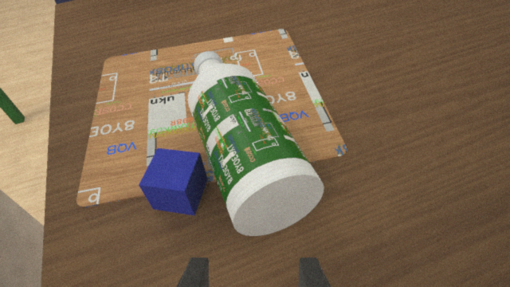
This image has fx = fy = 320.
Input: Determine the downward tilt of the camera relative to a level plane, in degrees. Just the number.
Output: 49
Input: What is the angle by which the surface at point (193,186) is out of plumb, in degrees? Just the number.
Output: 0
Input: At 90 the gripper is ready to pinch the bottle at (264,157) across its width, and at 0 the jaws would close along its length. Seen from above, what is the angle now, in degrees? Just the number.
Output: 69
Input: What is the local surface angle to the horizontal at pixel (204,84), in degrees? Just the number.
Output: 30
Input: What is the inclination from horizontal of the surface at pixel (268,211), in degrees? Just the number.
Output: 90
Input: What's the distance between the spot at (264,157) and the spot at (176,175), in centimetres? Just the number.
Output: 8
